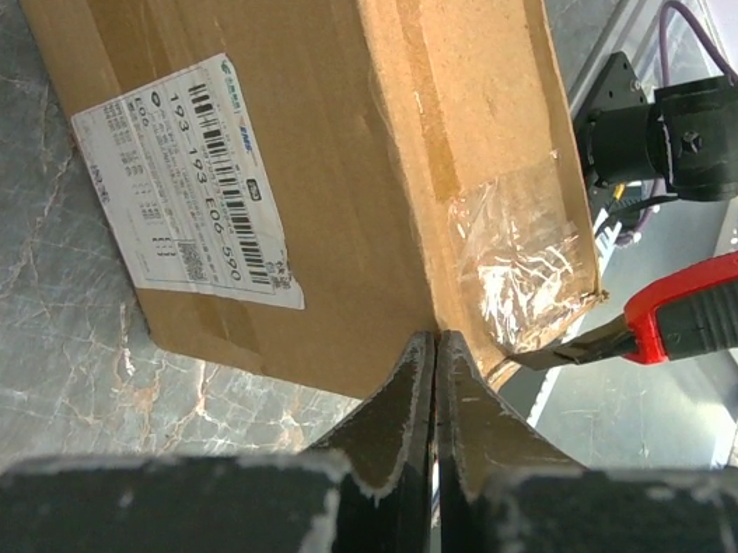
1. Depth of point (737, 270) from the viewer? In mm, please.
Around 131 millimeters.
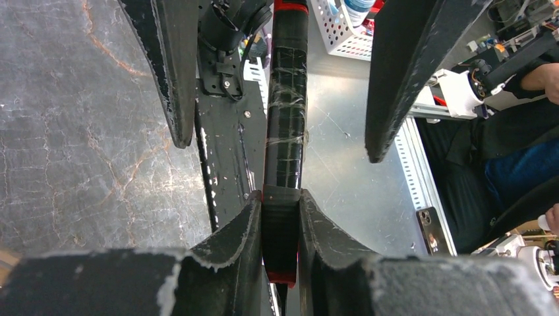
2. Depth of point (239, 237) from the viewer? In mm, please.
Around 85 millimeters.
